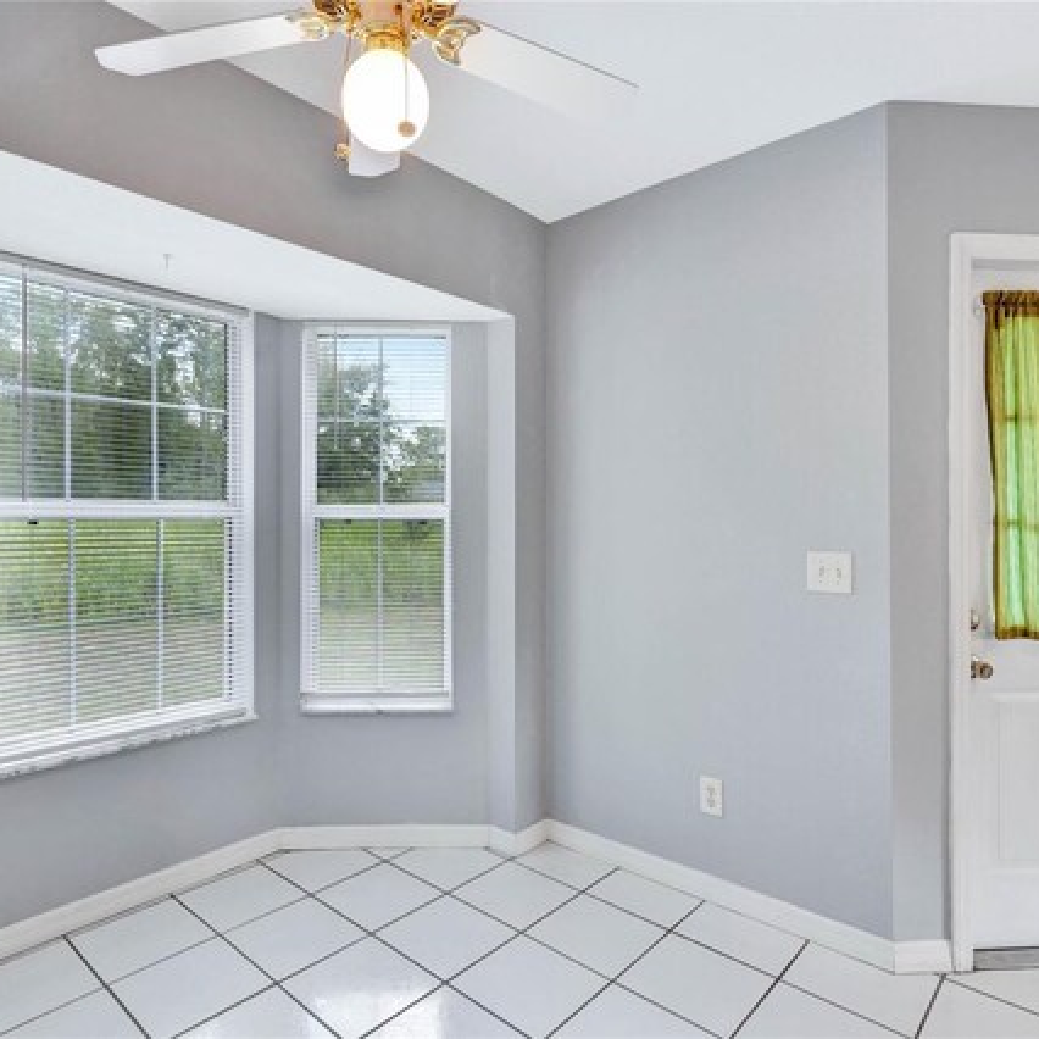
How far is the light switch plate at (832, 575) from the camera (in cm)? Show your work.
Edge pixels: (805, 572), (853, 572)
Actual size ≈ 14.6 cm
Apparent size = 853 - 805 = 48 px
Focal length ≈ 700 px
Distance = focal length · actual size / apparent size = 700 · 14.6 / 48 = 212.9 cm
